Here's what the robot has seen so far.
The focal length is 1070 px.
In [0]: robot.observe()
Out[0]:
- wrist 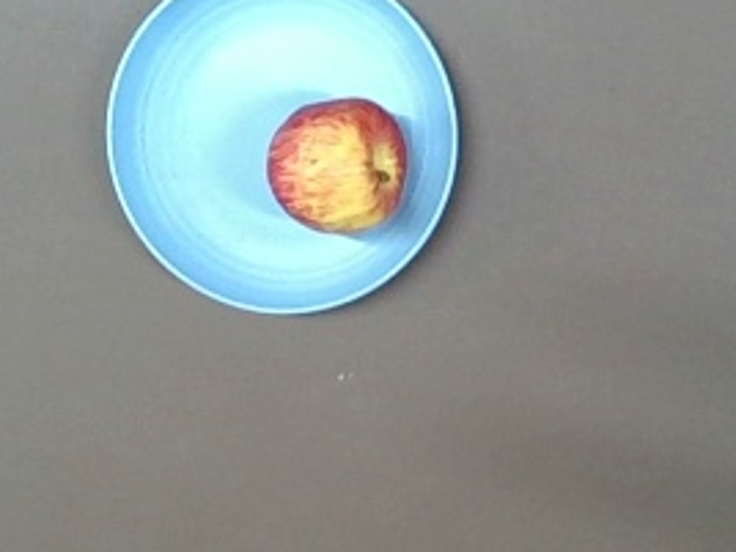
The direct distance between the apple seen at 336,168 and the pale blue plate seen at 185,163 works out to 11.8 cm.
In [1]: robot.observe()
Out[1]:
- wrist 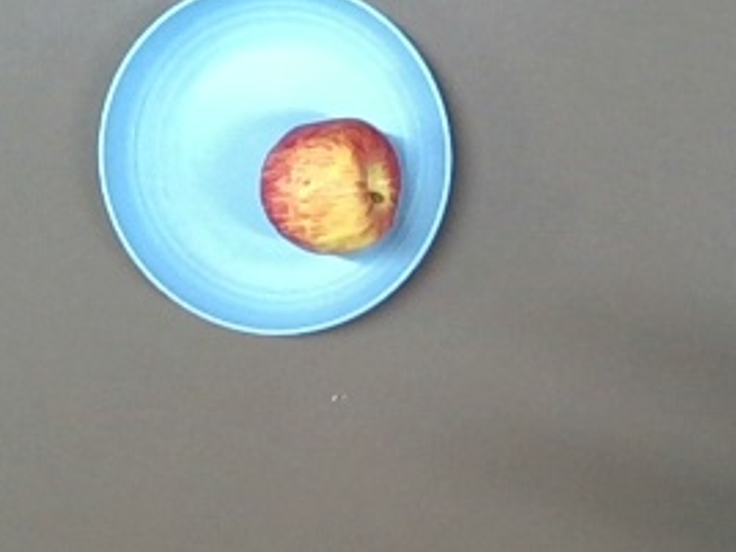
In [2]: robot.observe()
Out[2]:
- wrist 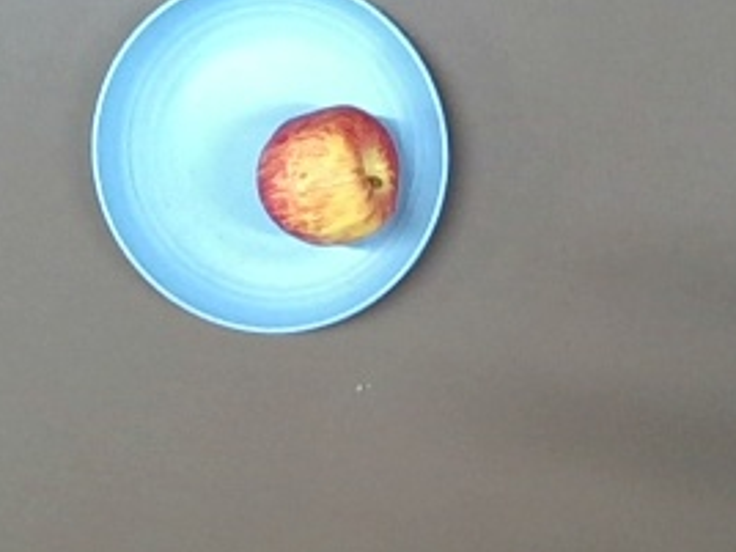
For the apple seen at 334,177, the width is 7.4 cm.
